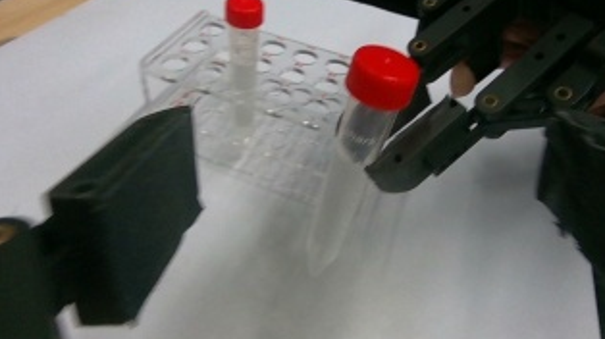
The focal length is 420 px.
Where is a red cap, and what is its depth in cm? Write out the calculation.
Pixel: (384, 74)
Edge pixels: (351, 68), (415, 89)
Apparent span = √((415 − 351)² + (89 − 68)²) = 67 px
True span ≈ 2.0 cm
Depth = focal length × true span / apparent span = 420 × 2.0 / 67 = 12.5 cm
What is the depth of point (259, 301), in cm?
23.4
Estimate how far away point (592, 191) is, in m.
0.076
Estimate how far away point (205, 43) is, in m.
0.292
